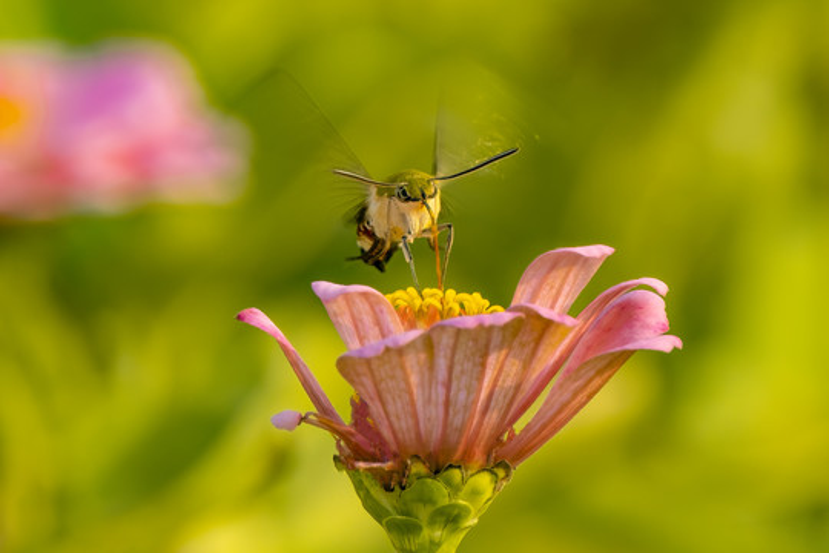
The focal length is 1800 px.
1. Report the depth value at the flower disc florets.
214 mm
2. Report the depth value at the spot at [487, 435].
193 mm
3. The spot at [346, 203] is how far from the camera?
231 mm
